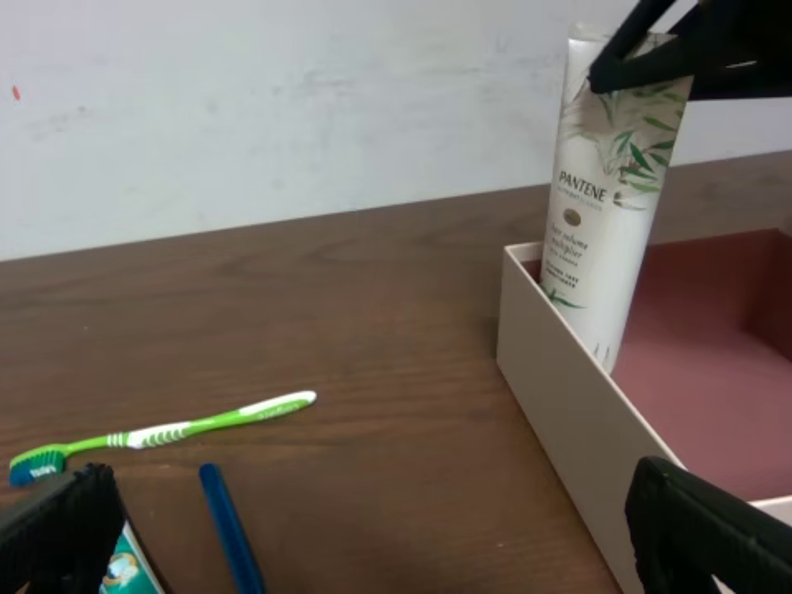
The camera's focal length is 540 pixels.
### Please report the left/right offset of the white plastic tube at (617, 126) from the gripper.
Right 11.3 cm.

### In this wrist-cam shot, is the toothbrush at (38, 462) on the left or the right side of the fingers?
Left.

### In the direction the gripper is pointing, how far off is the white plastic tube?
~17.4 cm.

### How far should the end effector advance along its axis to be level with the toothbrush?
~16.8 cm.

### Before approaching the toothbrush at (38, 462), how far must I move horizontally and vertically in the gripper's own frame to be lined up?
Left 19.0 cm, down 15.3 cm.

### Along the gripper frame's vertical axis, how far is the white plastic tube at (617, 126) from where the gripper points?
Up 3.7 cm.

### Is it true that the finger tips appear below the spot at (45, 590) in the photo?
No.

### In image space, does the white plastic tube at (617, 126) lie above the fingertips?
Yes.

